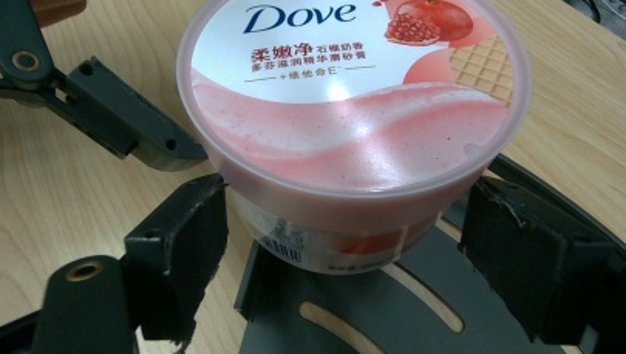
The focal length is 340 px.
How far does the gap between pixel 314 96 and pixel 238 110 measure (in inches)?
0.64

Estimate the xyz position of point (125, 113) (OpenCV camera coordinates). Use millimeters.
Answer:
(-75, -26, 135)

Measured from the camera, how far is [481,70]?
0.245ft

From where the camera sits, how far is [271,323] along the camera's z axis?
16.1cm

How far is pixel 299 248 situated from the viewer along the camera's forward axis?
84mm

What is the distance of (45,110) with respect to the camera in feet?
0.73

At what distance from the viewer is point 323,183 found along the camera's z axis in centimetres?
6.2

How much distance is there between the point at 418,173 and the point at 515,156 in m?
0.19

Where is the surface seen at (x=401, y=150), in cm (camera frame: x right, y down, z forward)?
(1.7, -0.5, 6.5)

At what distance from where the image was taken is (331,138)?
0.07 meters

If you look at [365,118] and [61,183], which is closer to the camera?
[365,118]

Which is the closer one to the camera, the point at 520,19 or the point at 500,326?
the point at 500,326

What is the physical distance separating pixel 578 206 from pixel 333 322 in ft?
0.54

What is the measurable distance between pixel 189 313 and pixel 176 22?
272mm

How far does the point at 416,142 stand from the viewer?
0.217 ft

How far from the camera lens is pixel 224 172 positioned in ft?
0.24

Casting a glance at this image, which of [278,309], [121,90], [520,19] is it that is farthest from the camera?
[520,19]
